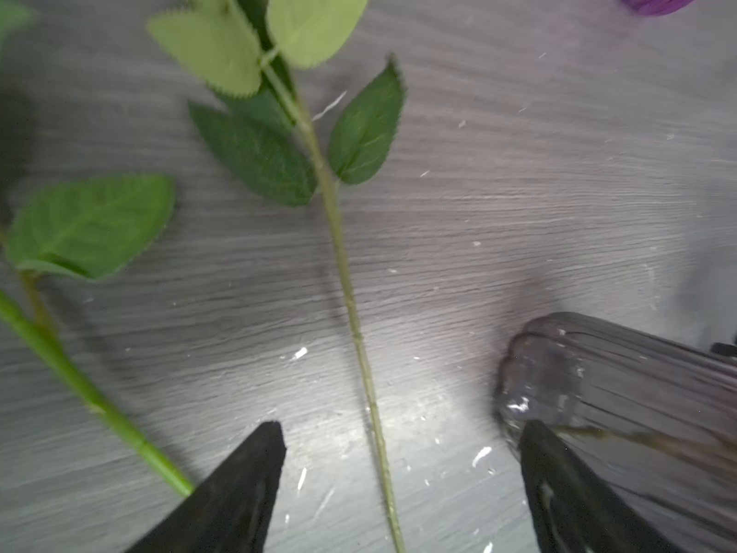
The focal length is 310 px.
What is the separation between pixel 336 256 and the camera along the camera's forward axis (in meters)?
0.159

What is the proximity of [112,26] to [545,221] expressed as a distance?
0.826 ft

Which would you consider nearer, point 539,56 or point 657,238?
point 539,56

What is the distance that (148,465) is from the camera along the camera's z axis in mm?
139

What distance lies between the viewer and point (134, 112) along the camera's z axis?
133 mm

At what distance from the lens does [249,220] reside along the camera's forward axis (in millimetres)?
148

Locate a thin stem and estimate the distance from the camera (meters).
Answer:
[356,311], 0.166 meters

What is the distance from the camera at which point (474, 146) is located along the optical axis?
19.1cm

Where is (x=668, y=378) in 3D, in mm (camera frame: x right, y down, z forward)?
(151, 48, 143)

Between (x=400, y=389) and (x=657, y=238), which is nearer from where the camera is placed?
(x=400, y=389)

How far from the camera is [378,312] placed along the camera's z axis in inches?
6.74

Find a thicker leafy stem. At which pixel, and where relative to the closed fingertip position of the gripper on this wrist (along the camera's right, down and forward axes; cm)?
(40, 335), offset (-12.1, -2.9, 2.4)

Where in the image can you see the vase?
(662, 407)

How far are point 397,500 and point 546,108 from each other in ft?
0.863

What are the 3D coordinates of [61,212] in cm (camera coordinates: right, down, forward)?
(-10.5, -2.1, 11.7)

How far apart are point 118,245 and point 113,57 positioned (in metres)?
0.072

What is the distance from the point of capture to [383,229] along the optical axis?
0.560ft

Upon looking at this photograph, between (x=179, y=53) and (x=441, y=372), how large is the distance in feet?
0.626

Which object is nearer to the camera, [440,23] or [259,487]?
[259,487]

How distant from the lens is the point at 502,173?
0.199 metres
